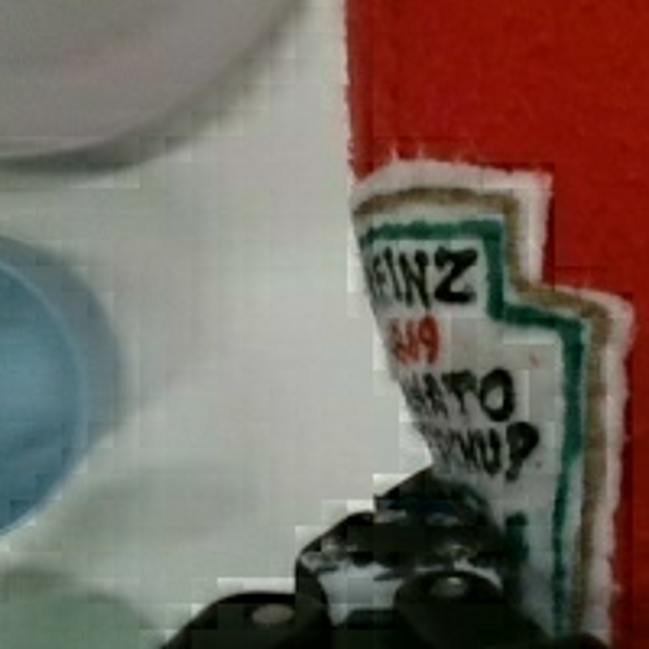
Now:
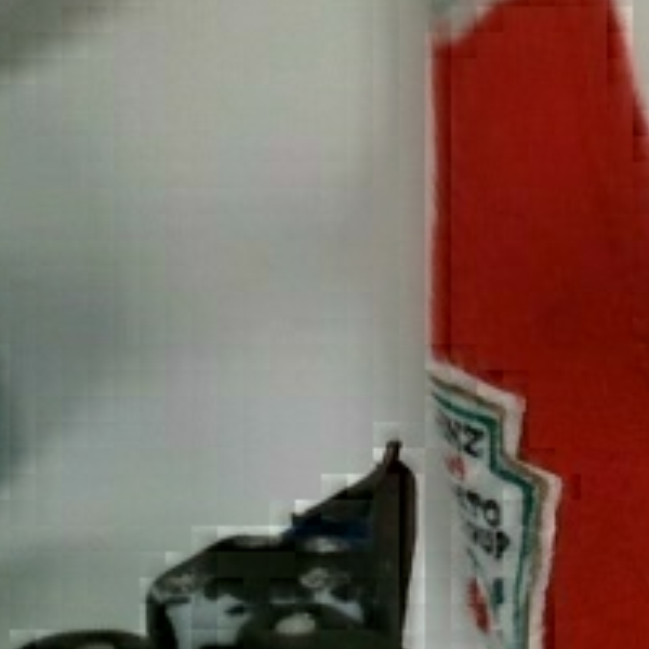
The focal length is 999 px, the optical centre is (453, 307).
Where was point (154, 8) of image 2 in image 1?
[277, 71]
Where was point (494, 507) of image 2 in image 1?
[488, 384]
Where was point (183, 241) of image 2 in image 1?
[295, 219]
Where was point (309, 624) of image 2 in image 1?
on the gripper
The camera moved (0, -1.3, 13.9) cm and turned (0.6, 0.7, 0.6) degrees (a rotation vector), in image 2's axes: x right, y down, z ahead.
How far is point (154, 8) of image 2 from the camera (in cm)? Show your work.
Same point in image 1: (277, 71)
Lens distortion: small
Without the rotation = (277, 71) rotated by (-0.6, -0.7, -0.6) degrees = (262, 83)
Shift in x = 262 - 154 = 108 px
Pixels from centre = 262 - 453 = -191 px
Depth = (focal length · move right - pixels from centre · move ahead) / shift = (999 · 0 - (-191) · 13.9) / 108 = (0 - (-2654.9)) / 108 = 2654.9 / 108 = 24.6 cm
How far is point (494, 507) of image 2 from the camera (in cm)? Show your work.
Same point in image 1: (488, 384)
Lens distortion: small
Without the rotation = (488, 384) rotated by (-0.6, -0.7, -0.6) degrees = (477, 394)
Shift in y = 394 - 507 = -113 px
Pixels from centre = 394 - 307 = 87 px
Depth = (focal length · move down - pixels from centre · move ahead) / shift = (999 · (-1.3) - 87 · 13.9) / (-113) = (-1298.7 - 1209.3) / (-113) = -2508 / (-113) = 22.2 cm
